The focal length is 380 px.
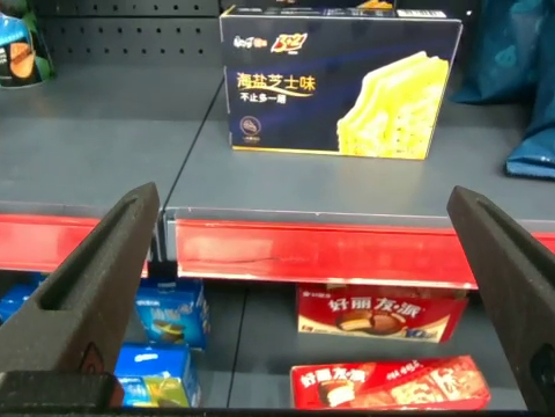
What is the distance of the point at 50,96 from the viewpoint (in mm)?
429

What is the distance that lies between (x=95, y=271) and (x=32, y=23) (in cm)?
48.3

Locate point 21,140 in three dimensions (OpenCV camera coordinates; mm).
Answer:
(-240, -64, 350)

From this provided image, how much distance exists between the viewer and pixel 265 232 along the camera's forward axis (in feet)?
0.844

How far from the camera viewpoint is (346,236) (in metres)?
0.256

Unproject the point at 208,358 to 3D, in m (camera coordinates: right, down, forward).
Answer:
(-0.113, 0.245, 0.614)

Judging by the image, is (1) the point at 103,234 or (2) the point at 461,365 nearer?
(1) the point at 103,234

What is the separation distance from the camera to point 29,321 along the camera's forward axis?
70 mm

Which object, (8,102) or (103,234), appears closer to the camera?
(103,234)

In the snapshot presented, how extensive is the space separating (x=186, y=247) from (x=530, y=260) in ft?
0.706

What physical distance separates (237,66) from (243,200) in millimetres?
104

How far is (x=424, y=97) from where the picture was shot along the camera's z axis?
28.0 cm

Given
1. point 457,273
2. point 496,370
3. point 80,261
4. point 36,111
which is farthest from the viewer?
point 496,370

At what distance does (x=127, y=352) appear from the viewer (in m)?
0.484

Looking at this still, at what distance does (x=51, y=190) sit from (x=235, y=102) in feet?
0.516

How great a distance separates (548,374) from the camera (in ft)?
0.247

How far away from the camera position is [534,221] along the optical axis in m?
0.249

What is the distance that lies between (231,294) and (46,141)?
43.6 cm

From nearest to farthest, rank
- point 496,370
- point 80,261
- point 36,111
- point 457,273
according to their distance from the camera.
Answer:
1. point 80,261
2. point 457,273
3. point 36,111
4. point 496,370

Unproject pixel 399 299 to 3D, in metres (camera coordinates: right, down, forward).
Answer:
(0.191, 0.142, 0.585)

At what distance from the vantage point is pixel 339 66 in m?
0.276

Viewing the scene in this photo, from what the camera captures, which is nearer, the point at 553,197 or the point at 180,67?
the point at 553,197

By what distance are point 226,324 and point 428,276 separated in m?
0.469
